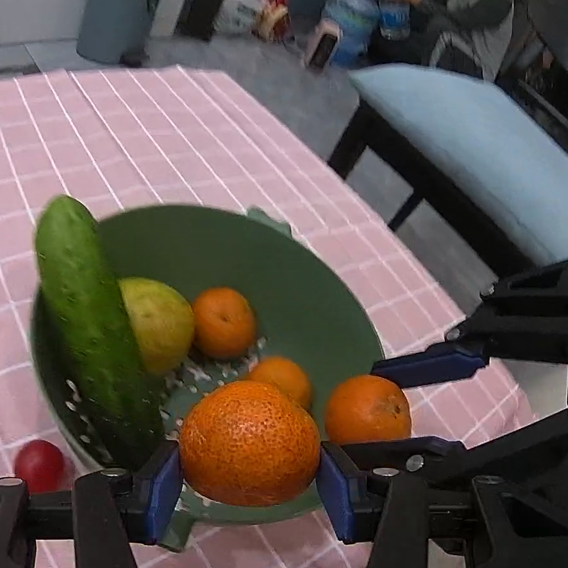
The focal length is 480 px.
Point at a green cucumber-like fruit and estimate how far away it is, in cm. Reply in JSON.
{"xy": [83, 297], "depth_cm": 20.7}
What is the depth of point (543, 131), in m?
0.74
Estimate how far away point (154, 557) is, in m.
0.24
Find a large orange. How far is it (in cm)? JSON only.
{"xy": [250, 447], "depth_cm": 13.9}
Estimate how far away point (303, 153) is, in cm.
55.1
